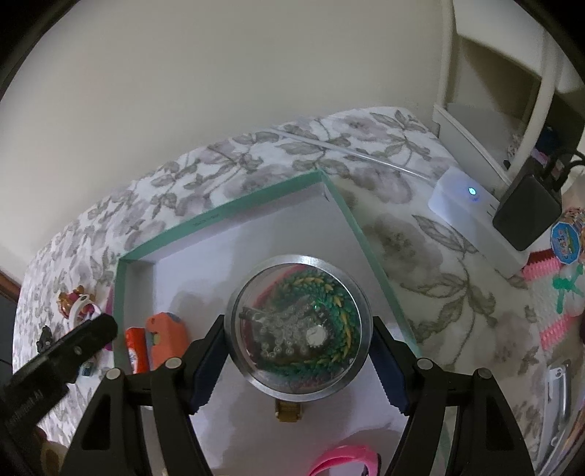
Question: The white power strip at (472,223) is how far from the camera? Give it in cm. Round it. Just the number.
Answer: 15

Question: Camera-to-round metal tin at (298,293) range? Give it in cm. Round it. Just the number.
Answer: 10

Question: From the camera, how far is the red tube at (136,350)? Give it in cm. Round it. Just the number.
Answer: 15

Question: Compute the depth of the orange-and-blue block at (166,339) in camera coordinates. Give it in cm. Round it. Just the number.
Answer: 15

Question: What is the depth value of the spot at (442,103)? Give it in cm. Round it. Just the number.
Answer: 26

